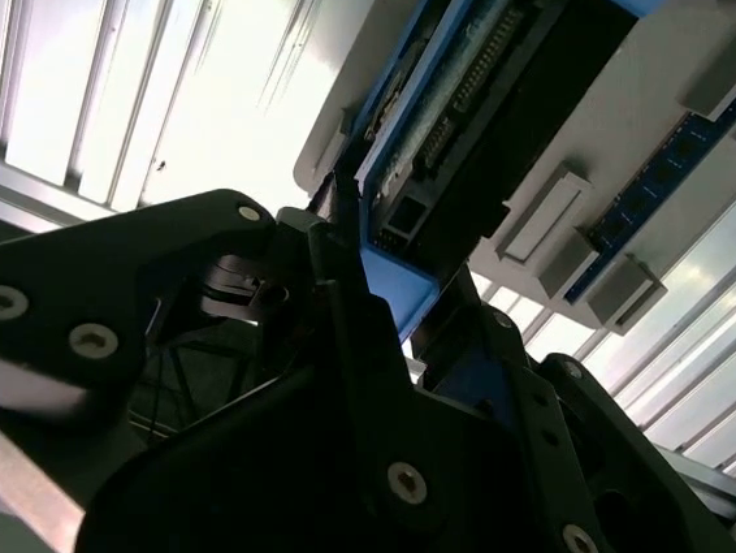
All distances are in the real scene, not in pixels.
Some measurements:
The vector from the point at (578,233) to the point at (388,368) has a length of 227 mm.
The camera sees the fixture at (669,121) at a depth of 250 mm.
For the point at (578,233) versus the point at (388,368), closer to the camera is the point at (388,368).
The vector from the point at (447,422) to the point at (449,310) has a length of 48 mm.
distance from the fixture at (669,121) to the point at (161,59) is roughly 248 mm
